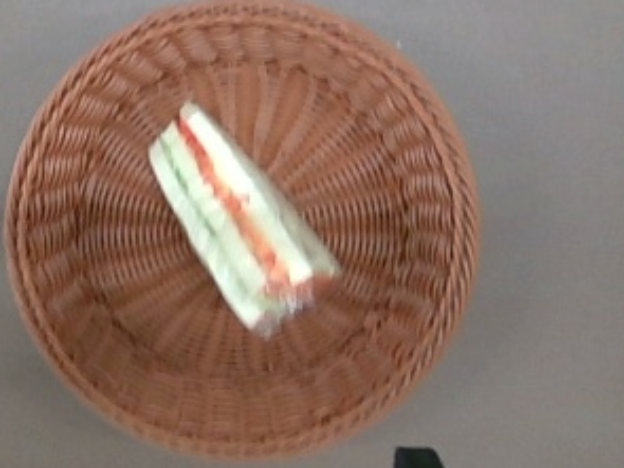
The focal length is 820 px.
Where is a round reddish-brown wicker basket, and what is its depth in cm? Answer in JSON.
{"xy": [328, 109], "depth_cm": 53.6}
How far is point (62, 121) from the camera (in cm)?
50.0
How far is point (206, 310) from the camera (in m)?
0.560
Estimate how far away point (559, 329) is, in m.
0.573
